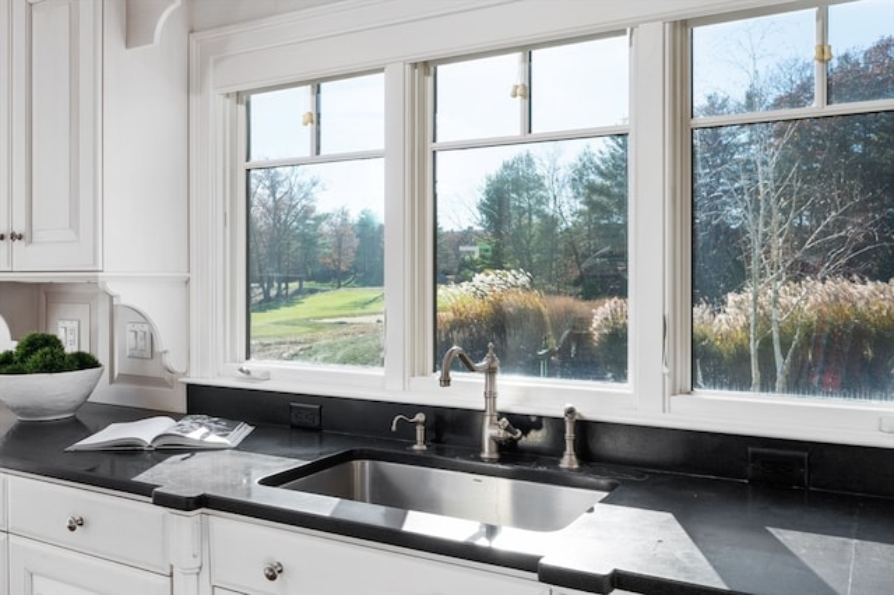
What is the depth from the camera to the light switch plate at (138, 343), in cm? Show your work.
Edge pixels: (139, 322), (139, 359)
Actual span across the line of sight ≈ 12.1 cm
Span in the image = 359 - 322 = 37 px
Focal length ≈ 820 px
Depth = focal length * actual span / span in the image = 820 * 12.1 / 37 = 268.2 cm
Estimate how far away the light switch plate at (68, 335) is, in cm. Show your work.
Edge pixels: (69, 319), (69, 352)
Actual span across the line of sight ≈ 11.6 cm
Span in the image = 352 - 319 = 33 px
Depth = focal length * actual span / span in the image = 820 * 11.6 / 33 = 288.2 cm
